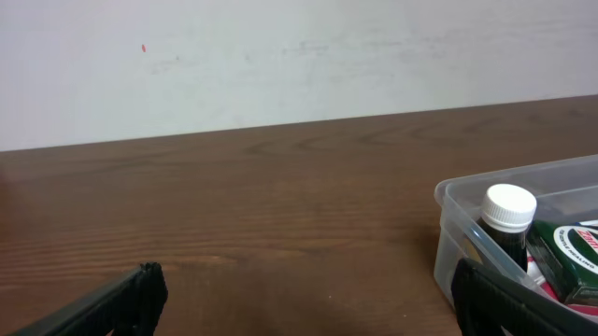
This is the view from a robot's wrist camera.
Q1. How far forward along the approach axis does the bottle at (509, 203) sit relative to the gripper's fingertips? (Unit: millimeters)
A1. 99

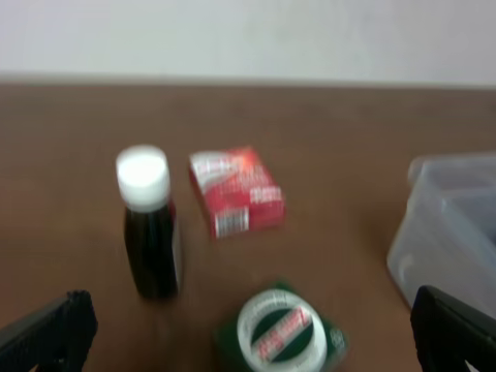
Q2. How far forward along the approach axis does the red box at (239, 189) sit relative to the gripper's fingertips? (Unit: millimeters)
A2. 205

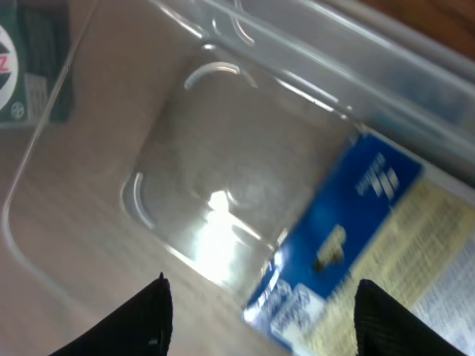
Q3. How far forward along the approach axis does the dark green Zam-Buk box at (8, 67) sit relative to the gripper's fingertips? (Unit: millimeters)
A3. 111

